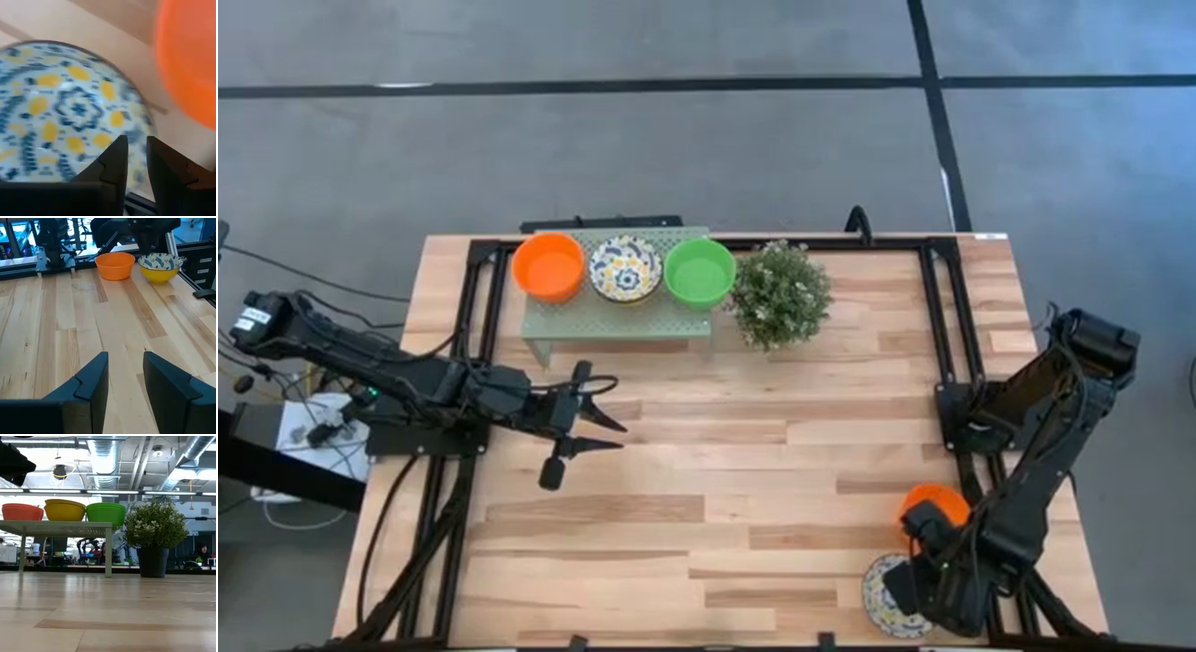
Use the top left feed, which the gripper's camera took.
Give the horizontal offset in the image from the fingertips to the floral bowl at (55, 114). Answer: Best guess: 6.3 centimetres left.
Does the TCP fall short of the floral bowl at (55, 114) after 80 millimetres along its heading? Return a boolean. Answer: false
